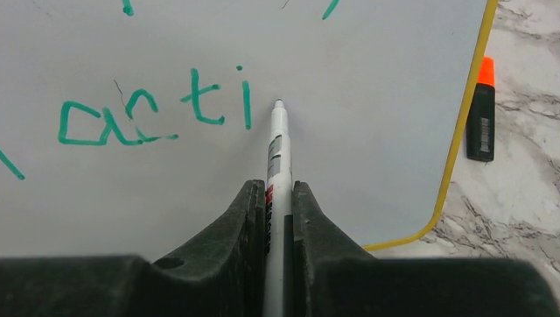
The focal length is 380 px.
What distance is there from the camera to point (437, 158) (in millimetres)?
241

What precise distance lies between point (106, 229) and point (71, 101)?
0.082m

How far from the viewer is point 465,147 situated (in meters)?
0.344

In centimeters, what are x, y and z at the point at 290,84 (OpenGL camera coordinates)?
(0.6, 3.8, -19.3)

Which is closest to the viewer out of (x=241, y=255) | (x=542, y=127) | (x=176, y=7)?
(x=241, y=255)

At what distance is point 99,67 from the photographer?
0.562ft

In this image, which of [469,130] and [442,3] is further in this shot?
[469,130]

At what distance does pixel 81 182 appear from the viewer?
0.667 feet

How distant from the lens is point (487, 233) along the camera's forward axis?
321 mm

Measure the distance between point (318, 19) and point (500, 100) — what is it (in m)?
0.276

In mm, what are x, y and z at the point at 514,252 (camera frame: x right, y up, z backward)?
(201, -81, -318)

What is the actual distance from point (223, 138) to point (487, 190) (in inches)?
10.05

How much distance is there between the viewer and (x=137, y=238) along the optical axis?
0.761 feet

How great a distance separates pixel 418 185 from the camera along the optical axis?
251 mm

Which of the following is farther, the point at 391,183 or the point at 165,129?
the point at 391,183

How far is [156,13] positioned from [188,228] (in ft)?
0.418

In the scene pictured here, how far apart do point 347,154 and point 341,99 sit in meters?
0.038

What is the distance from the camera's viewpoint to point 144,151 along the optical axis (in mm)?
200

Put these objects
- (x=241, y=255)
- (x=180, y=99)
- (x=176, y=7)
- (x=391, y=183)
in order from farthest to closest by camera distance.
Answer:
(x=391, y=183) > (x=180, y=99) > (x=176, y=7) > (x=241, y=255)

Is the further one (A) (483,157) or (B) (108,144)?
(A) (483,157)

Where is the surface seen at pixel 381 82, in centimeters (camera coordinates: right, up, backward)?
(5.5, 4.1, -20.2)

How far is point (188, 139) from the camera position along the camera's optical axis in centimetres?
20.1

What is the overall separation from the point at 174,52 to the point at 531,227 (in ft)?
1.085
